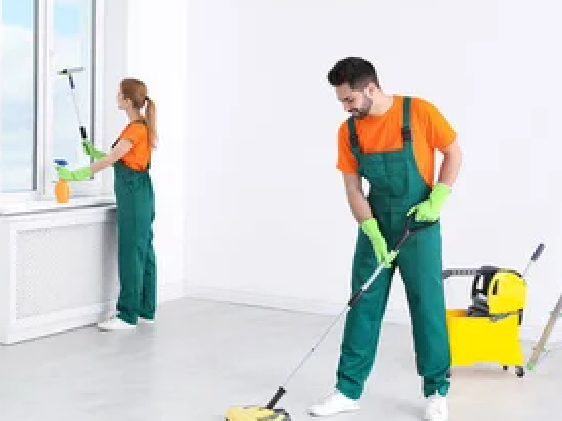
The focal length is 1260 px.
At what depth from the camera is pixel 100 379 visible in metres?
5.79

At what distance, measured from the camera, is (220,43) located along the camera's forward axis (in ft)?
26.4

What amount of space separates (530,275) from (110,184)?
2.50 meters

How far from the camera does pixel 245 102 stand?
314 inches

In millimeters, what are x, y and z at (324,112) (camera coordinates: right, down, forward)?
(265, -596, 7729)

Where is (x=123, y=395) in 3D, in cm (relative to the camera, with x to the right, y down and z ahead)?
(-69, 81, 549)

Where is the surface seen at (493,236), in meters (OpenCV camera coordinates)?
(1.19, 0.15, 7.20)

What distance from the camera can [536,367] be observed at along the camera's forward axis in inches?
248

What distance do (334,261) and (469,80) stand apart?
53.8 inches

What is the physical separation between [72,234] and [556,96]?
276 cm

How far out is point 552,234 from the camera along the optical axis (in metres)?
7.05

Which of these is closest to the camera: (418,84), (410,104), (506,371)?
(410,104)

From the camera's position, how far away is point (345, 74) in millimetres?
4886

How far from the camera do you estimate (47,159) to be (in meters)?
7.19

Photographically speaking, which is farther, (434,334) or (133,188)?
(133,188)

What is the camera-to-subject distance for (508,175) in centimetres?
714

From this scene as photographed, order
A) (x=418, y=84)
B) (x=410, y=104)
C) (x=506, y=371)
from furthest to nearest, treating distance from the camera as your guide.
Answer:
1. (x=418, y=84)
2. (x=506, y=371)
3. (x=410, y=104)

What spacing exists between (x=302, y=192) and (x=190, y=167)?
0.84 metres

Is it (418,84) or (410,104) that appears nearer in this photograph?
(410,104)

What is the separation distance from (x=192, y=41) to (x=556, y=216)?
2624 mm

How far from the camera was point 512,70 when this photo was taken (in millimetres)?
7128

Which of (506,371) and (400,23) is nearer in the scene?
(506,371)

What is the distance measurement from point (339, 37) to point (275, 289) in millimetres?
1611
